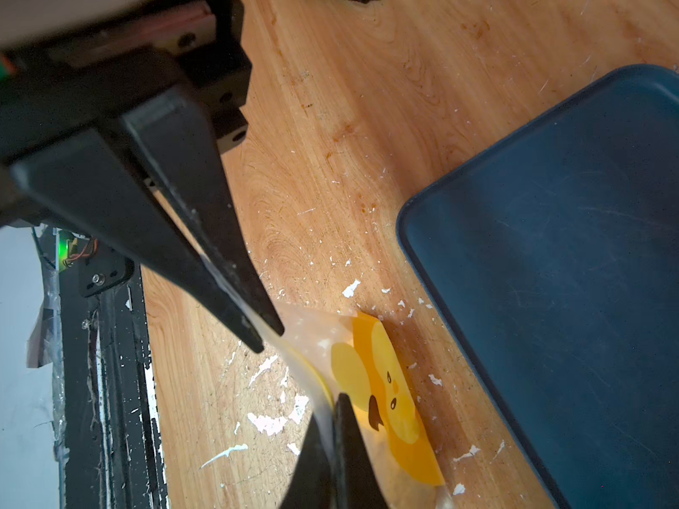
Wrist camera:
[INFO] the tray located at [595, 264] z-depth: 23.5 centimeters
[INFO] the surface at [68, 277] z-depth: 35.9 centimeters
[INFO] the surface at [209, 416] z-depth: 27.9 centimeters
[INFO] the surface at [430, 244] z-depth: 26.9 centimeters
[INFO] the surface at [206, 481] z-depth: 26.5 centimeters
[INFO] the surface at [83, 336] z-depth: 33.2 centimeters
